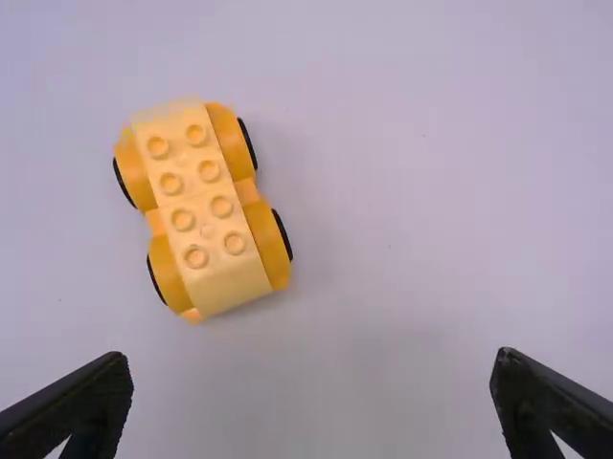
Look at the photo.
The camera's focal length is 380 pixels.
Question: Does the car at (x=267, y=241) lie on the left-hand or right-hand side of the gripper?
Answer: left

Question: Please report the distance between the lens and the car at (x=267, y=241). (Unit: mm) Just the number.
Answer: 159

